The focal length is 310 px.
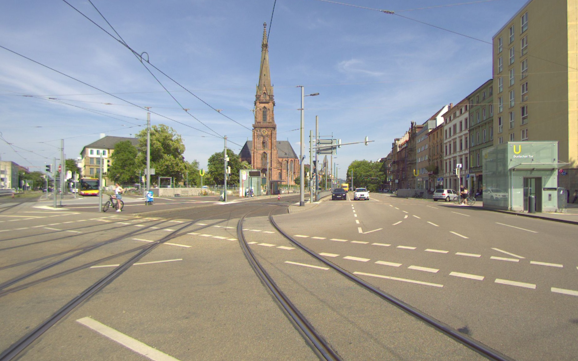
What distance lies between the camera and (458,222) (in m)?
12.2

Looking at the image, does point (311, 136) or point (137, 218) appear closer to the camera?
point (137, 218)

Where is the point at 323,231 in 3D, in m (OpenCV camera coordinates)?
(1.13, 1.61, 10.32)

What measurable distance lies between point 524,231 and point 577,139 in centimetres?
2922

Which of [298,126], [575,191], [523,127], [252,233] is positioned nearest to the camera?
[252,233]

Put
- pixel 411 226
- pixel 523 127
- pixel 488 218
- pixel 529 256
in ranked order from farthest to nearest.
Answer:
pixel 523 127, pixel 488 218, pixel 411 226, pixel 529 256

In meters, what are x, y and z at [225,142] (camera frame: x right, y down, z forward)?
(-7.42, -4.18, 36.34)

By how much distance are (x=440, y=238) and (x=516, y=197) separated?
15.1 m

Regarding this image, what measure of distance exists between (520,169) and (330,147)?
15.8 metres

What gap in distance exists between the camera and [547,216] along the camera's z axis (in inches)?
594

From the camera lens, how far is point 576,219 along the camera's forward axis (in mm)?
13334

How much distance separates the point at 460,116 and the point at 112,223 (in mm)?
61213

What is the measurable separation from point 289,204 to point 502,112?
3647 cm

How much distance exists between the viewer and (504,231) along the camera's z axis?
32.5 ft

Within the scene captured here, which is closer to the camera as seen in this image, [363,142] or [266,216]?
[266,216]

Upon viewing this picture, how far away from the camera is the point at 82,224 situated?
40.7 ft

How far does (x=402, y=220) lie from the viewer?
41.6ft

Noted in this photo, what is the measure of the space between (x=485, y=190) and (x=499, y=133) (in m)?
26.8

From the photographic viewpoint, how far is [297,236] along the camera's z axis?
31.1 feet

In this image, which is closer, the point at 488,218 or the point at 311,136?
the point at 488,218

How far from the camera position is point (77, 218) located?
1418 centimetres

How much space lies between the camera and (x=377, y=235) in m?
9.18

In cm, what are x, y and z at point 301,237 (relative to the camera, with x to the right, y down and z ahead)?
(36, 163, 916)
